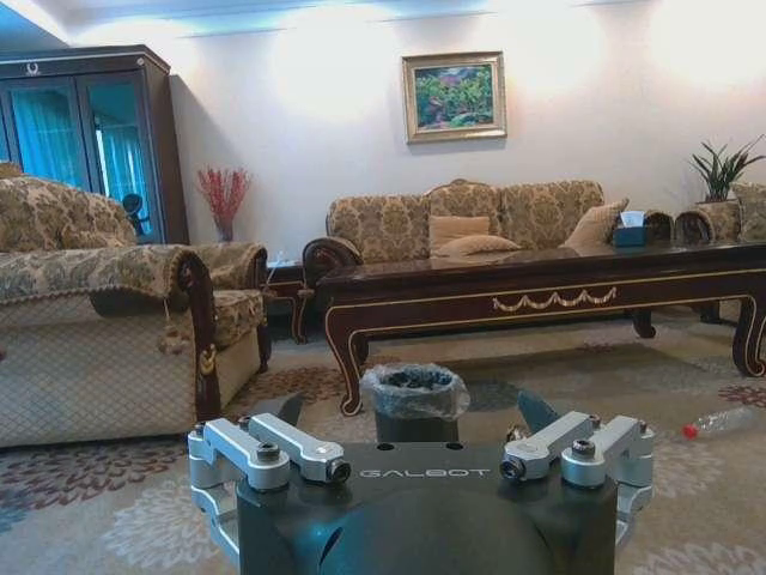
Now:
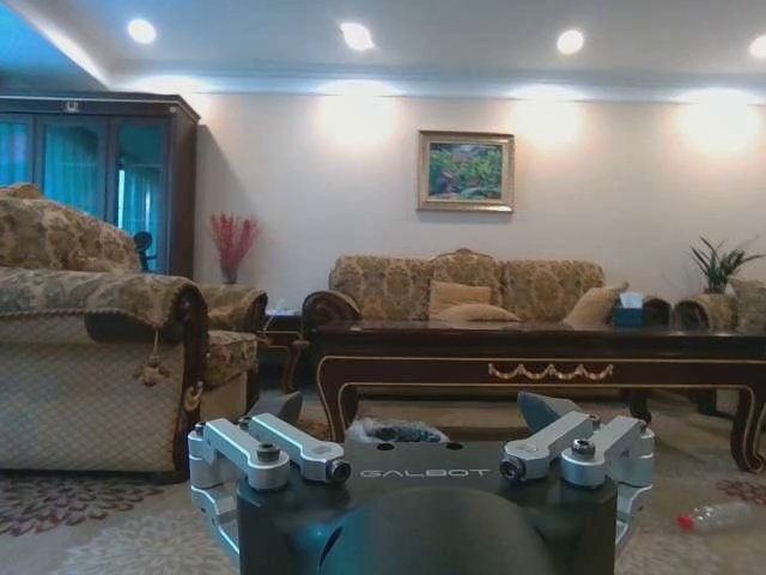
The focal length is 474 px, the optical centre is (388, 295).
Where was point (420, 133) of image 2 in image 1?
[403, 60]
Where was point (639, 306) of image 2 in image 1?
[640, 224]
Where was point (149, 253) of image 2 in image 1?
[140, 215]
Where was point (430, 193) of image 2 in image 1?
[419, 124]
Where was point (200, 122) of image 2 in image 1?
[171, 72]
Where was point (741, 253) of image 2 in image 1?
[744, 155]
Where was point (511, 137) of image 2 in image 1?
[500, 54]
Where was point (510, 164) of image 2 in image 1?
[500, 84]
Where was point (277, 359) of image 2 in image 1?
[284, 310]
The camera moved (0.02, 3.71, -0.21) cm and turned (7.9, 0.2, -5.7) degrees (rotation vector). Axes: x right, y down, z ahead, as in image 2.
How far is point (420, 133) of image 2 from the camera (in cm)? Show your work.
In image 1: (403, 60)
Lens distortion: small
Without the rotation = (403, 60) rotated by (-7.9, -0.2, 5.7) degrees = (419, 139)
Disparity in y = 139 − 133 = 6 px, too small to triangulate
Estimated depth ≈ 387.0 cm
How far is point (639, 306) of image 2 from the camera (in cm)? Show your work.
In image 1: (640, 224)
Lens distortion: small
Without the rotation = (640, 224) rotated by (-7.9, -0.2, 5.7) degrees = (639, 315)
Disparity in y = 315 − 306 = 9 px, too small to triangulate
Estimated depth ≈ 208.2 cm
